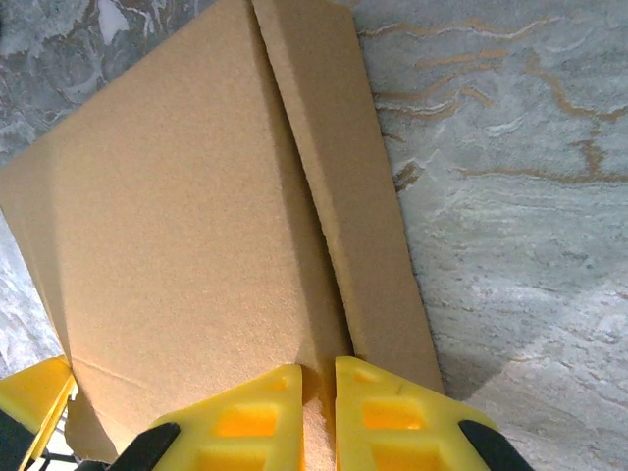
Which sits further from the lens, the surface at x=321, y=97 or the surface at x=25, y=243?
the surface at x=25, y=243
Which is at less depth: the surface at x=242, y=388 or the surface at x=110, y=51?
the surface at x=242, y=388
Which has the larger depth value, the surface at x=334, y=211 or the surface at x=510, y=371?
the surface at x=510, y=371
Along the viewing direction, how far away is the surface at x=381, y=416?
2.8 inches
